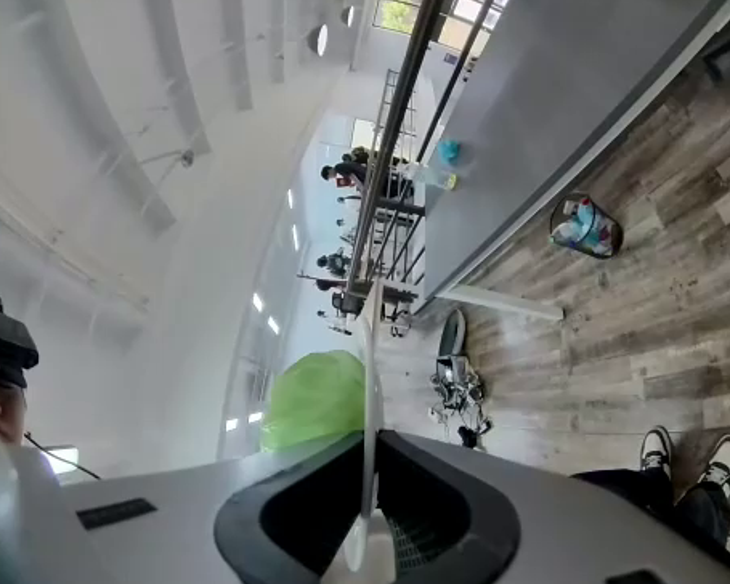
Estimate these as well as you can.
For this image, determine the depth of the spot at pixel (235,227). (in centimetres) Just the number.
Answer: 288.2
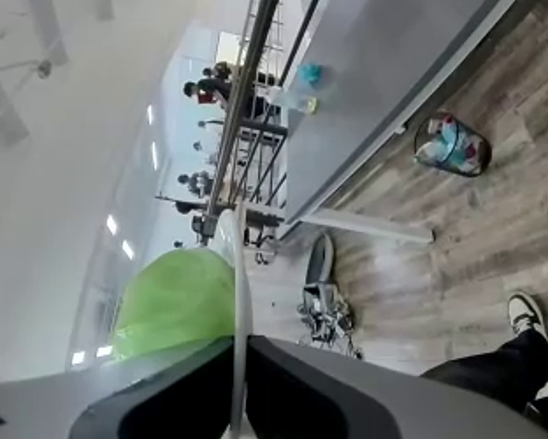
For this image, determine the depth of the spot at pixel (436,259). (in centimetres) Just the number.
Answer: 95.6
